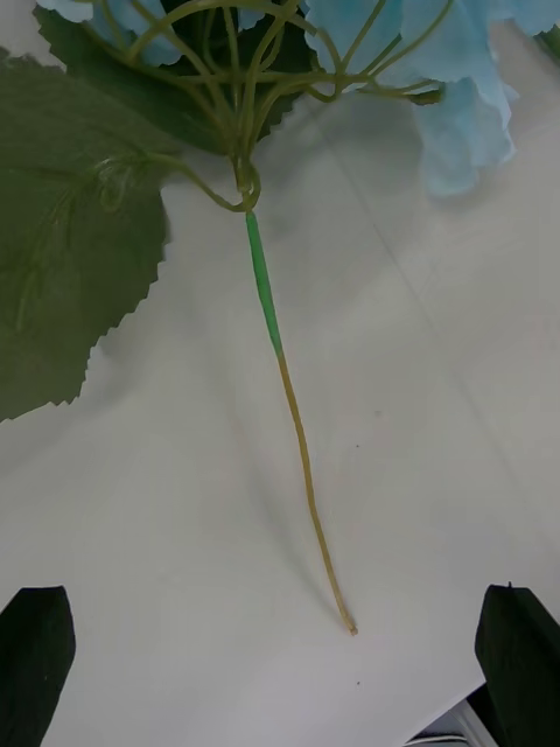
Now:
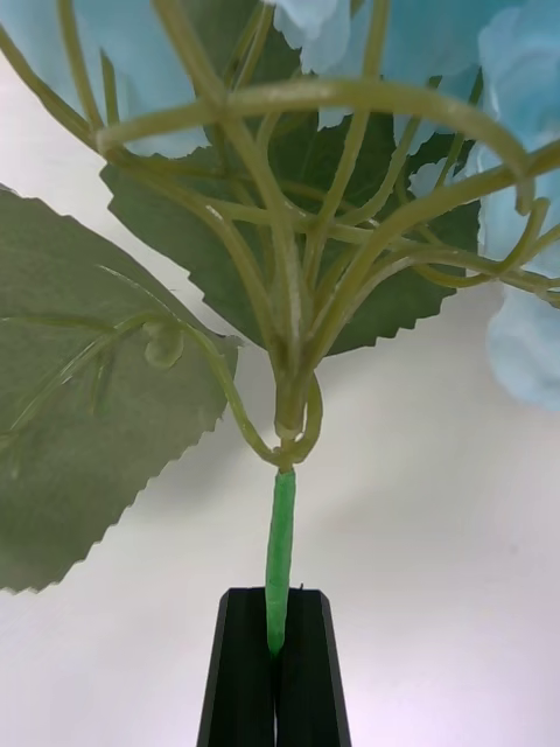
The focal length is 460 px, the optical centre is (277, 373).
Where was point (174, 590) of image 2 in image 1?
[15, 492]
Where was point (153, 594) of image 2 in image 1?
out of view
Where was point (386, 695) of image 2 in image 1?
[269, 584]
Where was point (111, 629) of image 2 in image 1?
out of view
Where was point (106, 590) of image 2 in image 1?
out of view
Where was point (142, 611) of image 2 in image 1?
out of view
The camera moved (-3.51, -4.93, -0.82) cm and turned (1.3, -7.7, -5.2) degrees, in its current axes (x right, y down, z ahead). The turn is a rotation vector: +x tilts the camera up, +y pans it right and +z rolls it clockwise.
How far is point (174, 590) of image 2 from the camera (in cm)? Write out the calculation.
Same point in image 1: (15, 492)
Lens distortion: small
Corrected for the turn = (15, 492) rotated by (-1.3, 7.7, 5.2) degrees = (81, 475)
Parallax in y = 475 − 590 = -115 px
Pixels from centre = 475 − 373 = 102 px
Depth = (focal length × move down − pixels from centre × move ahead) / parallax = (460 × (-4.93) − 102 × (-0.82)) / (-115) = (-2267.8 − (-83.64)) / (-115) = -2184.16 / (-115) = 19.0 cm
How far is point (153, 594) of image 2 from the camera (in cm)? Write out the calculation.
Same point in image 1: out of view, so can't triangulate
Depth by eye ≈ 18.8 cm
